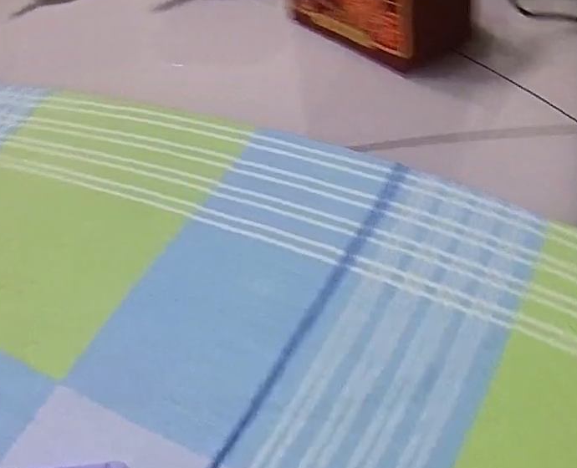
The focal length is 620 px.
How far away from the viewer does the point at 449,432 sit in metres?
0.207

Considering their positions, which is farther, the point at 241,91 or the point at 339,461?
the point at 241,91

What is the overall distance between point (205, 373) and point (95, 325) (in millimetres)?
55

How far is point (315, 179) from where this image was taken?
0.978 feet

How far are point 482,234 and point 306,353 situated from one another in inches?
3.85

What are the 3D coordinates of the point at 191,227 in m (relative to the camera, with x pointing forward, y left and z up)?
(0.284, 0.044, 0.003)

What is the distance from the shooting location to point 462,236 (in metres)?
0.268

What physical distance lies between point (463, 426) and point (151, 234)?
6.33 inches

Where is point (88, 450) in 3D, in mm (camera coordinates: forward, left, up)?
(212, 74, -78)

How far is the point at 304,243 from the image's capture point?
27.1 centimetres

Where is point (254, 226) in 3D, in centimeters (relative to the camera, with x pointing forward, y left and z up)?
(28.1, 1.5, 0.3)

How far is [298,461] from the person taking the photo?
0.669ft

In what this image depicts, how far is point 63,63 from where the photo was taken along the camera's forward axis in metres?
0.421

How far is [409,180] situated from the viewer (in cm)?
29.2

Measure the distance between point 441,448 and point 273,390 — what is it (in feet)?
0.212

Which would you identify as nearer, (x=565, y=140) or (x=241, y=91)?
(x=565, y=140)

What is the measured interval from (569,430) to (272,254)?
141mm

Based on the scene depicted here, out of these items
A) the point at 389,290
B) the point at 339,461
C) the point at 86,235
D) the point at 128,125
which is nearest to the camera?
the point at 339,461

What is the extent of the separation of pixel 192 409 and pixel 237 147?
14.7 centimetres

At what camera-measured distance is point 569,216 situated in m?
0.280

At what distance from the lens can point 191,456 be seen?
0.682 feet

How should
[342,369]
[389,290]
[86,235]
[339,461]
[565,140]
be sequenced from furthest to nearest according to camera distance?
[565,140] > [86,235] > [389,290] > [342,369] > [339,461]

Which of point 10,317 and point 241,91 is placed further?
point 241,91
